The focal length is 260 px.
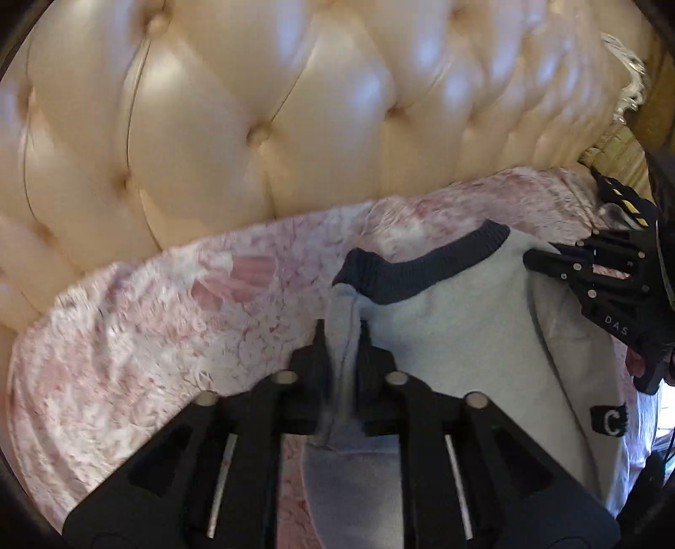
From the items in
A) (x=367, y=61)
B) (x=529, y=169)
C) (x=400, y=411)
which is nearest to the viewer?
(x=400, y=411)

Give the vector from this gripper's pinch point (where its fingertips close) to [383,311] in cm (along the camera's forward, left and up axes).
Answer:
(1.2, -2.5, 0.9)

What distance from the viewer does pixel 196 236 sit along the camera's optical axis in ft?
0.703

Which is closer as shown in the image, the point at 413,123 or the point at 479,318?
the point at 479,318

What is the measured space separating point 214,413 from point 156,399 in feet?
0.421

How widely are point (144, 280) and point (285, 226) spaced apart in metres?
0.153

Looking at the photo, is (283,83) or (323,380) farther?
(283,83)

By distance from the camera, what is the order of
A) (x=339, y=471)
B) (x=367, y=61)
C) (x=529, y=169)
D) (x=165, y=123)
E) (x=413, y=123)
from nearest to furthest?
(x=339, y=471), (x=165, y=123), (x=367, y=61), (x=413, y=123), (x=529, y=169)

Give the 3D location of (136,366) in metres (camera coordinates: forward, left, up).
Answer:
(0.144, 0.159, -0.078)

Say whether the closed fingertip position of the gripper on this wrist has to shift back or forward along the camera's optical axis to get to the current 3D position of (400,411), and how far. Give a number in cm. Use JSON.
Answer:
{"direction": "back", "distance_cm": 6.6}

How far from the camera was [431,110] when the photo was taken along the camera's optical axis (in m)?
0.220

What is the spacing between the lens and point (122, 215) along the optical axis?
0.508 ft

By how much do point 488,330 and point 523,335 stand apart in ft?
0.113

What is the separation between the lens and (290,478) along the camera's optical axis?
4.09 inches

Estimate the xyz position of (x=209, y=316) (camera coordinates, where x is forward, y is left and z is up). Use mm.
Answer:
(186, 103, -41)

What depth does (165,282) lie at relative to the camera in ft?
0.646

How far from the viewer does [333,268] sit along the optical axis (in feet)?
0.755

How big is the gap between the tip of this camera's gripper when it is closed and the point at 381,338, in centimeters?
2.9

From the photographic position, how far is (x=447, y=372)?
0.452 feet

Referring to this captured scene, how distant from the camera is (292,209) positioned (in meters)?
0.247

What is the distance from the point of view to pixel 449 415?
0.200ft

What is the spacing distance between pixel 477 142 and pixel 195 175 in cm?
35.5

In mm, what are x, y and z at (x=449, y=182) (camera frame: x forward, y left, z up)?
(340, -161, 122)

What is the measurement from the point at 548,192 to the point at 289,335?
0.517 meters

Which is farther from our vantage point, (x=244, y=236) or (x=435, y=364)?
(x=244, y=236)

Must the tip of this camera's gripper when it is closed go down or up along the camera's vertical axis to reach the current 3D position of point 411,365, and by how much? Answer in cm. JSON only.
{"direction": "down", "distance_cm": 2.4}

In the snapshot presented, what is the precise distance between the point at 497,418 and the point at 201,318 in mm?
203
